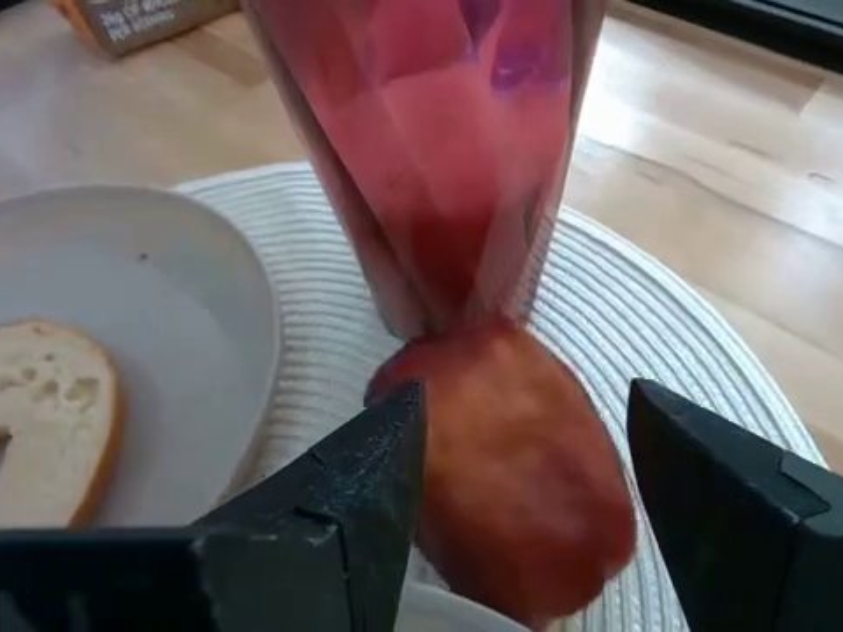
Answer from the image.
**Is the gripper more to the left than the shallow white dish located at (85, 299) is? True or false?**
False

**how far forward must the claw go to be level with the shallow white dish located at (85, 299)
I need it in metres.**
Approximately 0.104 metres.

